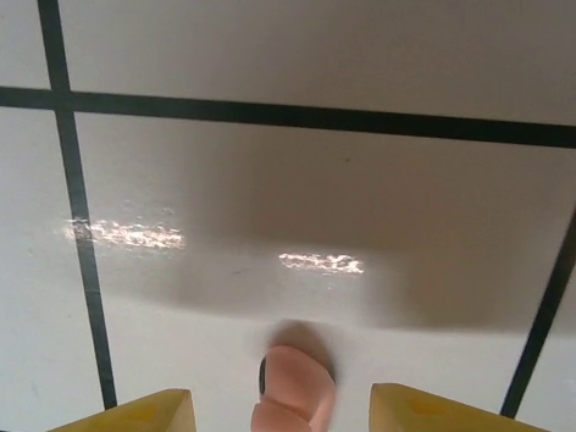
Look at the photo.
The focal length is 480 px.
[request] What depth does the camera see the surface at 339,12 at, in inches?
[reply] The z-distance from the camera to the surface at 339,12 is 3.2 inches.
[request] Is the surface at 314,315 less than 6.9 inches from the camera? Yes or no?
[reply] Yes
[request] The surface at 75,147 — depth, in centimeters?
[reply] Looking through the camera, the surface at 75,147 is about 9.5 centimeters away.
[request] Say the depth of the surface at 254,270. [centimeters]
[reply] The surface at 254,270 has a depth from the camera of 10.4 centimeters.
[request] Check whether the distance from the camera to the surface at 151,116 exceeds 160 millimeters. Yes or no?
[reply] No
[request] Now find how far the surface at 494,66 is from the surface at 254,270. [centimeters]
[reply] The real-world distance between the surface at 254,270 and the surface at 494,66 is approximately 6.0 centimeters.
